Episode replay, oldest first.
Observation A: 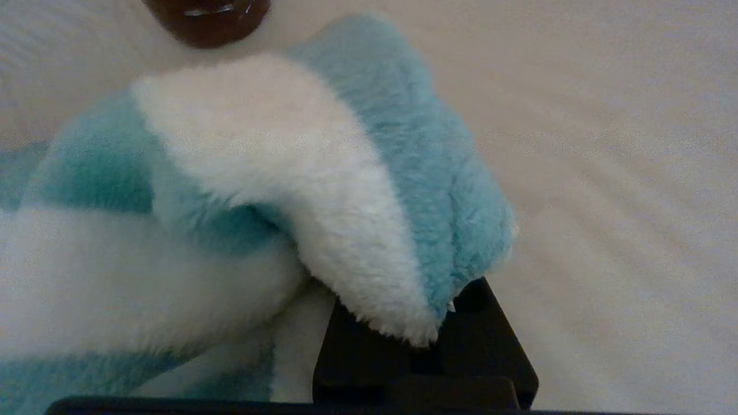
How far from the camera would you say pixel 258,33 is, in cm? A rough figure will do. 20 cm
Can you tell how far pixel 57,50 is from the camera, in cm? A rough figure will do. 21 cm
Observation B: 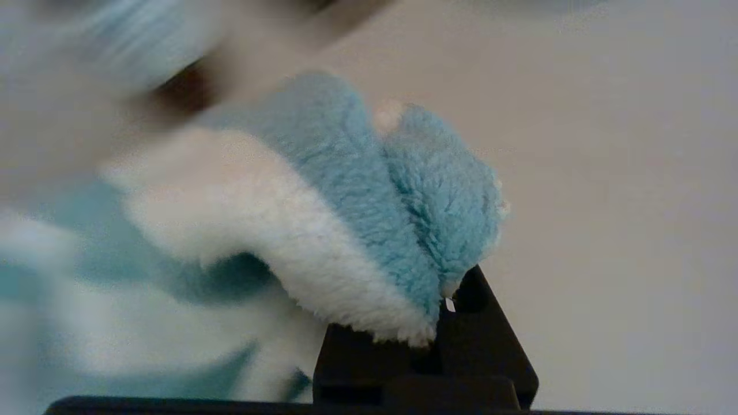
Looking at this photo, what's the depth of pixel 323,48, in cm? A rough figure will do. 28 cm
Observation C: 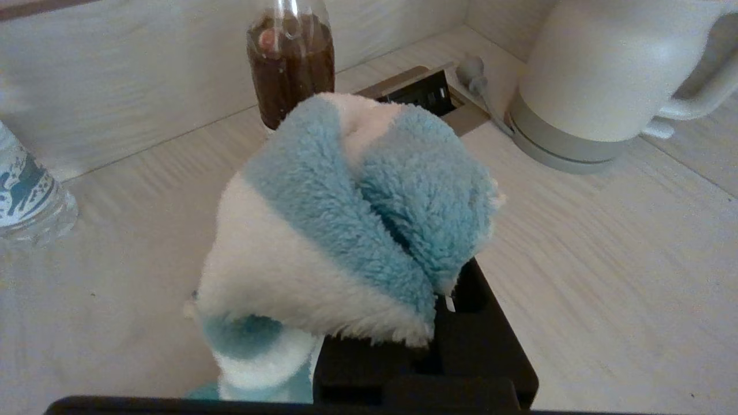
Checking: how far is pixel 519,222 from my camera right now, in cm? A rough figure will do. 39 cm
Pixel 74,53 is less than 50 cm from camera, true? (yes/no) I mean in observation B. yes
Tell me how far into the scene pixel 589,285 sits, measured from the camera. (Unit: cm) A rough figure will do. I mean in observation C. 36 cm
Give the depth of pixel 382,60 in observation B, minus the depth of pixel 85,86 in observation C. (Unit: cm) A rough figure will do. -7 cm
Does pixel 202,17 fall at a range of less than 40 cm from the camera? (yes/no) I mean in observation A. yes
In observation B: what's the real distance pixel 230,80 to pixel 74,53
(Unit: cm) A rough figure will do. 13 cm
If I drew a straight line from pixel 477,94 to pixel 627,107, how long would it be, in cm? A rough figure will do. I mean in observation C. 18 cm
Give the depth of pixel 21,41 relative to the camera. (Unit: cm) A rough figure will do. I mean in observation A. 21 cm
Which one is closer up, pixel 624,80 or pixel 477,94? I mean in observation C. pixel 624,80
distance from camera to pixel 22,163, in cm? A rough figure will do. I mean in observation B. 26 cm
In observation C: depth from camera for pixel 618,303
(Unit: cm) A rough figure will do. 35 cm
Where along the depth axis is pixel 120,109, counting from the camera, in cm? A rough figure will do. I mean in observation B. 27 cm
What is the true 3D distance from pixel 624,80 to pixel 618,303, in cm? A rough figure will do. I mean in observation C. 21 cm
